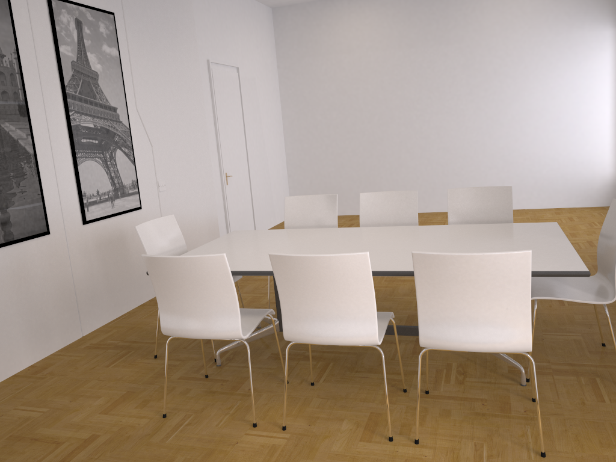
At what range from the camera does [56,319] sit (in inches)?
159

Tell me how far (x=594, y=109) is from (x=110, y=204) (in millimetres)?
6684

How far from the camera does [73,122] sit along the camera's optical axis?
4234 mm

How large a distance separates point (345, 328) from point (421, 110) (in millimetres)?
6471

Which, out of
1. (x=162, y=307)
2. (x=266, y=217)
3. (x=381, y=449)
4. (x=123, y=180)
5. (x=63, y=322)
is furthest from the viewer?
(x=266, y=217)

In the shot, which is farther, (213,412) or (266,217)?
(266,217)

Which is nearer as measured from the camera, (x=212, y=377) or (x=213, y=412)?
(x=213, y=412)

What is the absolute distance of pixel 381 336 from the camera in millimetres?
2591

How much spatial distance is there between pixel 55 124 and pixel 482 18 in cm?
628

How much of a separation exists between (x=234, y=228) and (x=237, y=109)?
1.68 meters

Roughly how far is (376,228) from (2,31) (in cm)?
293

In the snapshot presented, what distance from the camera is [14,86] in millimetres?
3722

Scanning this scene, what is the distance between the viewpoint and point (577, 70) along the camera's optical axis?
24.9ft

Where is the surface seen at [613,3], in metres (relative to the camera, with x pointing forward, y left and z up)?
(7.30, -4.19, 2.96)

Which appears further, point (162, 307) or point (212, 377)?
point (212, 377)

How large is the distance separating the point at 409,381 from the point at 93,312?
8.92ft

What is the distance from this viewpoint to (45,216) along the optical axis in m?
3.96

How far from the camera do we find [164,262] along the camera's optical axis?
104 inches

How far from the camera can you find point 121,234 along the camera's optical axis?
4781 mm

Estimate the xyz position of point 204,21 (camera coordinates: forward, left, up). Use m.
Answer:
(6.66, 1.29, 2.47)

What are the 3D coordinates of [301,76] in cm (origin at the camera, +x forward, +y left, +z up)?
(885, 11, 237)

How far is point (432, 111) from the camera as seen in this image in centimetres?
830

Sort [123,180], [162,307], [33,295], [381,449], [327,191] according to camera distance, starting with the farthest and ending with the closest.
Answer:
1. [327,191]
2. [123,180]
3. [33,295]
4. [162,307]
5. [381,449]
